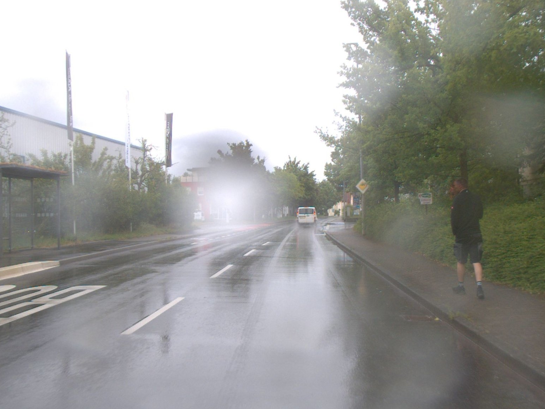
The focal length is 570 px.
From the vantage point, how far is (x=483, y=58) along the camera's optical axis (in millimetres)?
11057

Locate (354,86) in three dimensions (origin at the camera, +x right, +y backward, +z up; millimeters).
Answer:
(2592, -18003, 3575)

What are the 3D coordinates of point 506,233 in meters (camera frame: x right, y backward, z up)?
(4.80, -11.54, -0.56)

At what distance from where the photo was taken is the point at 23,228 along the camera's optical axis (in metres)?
23.9

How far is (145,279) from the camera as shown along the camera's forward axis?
3225cm

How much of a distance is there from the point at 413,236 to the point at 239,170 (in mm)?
51140

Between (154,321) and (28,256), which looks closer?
(154,321)

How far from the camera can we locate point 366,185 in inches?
1210

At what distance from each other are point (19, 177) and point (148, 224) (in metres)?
15.9

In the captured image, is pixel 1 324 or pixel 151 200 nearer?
pixel 1 324

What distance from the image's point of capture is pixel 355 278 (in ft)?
101

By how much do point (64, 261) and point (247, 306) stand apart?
28.3ft

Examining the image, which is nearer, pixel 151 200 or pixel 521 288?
pixel 521 288

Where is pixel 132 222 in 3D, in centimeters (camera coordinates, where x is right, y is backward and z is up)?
(-771, -3170, -94)

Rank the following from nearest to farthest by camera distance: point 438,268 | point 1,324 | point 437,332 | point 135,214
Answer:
point 437,332 → point 1,324 → point 438,268 → point 135,214

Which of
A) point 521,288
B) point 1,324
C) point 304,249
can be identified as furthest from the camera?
point 304,249

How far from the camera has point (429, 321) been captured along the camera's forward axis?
805 cm

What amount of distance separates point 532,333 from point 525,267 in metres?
3.81

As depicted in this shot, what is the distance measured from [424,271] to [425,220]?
21.5 ft

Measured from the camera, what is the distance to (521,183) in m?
23.2

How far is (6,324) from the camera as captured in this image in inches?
308

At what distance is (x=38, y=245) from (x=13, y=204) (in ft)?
8.09

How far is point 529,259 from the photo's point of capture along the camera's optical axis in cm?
979
